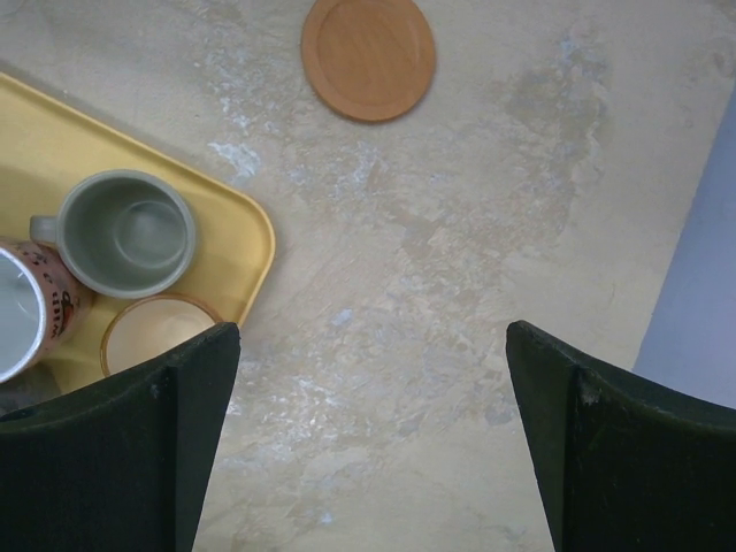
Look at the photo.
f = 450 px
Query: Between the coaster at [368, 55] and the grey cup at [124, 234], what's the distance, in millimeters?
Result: 192 mm.
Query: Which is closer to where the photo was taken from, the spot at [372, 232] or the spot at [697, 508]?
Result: The spot at [697, 508].
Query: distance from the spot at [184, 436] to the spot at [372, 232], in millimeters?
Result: 224 mm.
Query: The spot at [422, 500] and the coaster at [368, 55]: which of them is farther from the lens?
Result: The spot at [422, 500].
